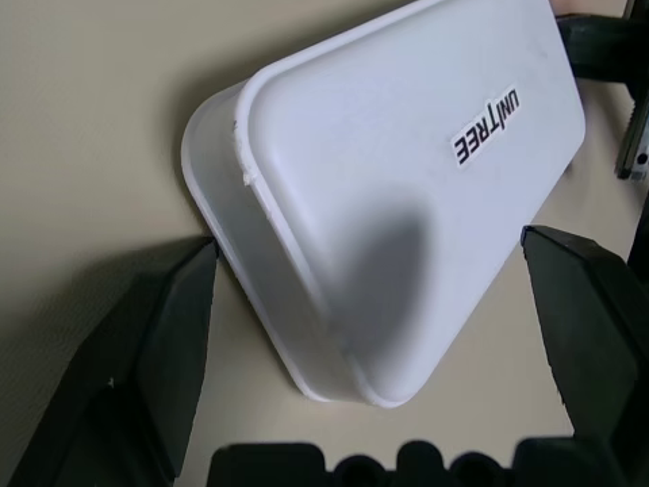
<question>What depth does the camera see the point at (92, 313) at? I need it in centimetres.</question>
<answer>10.8 centimetres</answer>
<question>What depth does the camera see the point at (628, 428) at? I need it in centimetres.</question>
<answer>7.9 centimetres</answer>
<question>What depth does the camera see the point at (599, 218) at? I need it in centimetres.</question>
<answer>34.0 centimetres</answer>
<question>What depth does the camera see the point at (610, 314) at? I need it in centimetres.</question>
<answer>8.4 centimetres</answer>
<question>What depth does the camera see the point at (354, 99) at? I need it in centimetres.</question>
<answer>12.2 centimetres</answer>
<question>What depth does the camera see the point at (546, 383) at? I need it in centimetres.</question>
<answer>26.6 centimetres</answer>
